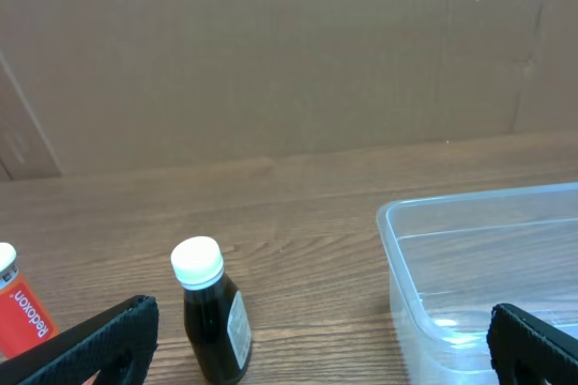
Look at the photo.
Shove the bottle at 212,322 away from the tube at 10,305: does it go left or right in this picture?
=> Right.
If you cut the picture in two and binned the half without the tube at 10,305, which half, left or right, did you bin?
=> Right.
